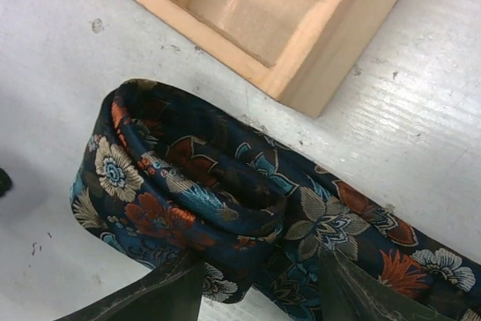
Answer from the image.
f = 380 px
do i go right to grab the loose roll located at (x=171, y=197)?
no

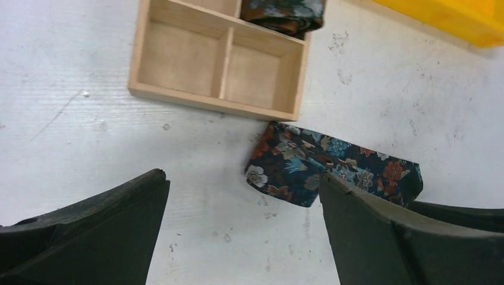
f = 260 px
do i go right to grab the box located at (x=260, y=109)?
yes

